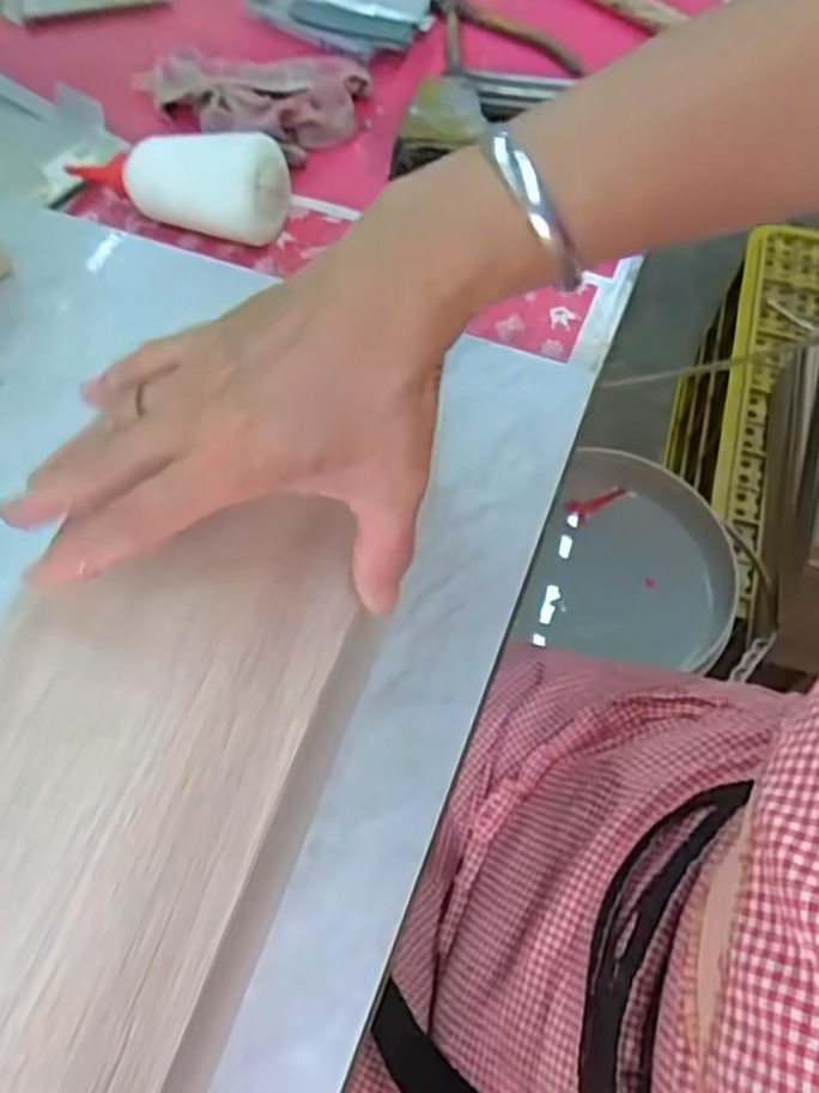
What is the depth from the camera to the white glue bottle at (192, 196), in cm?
54.1
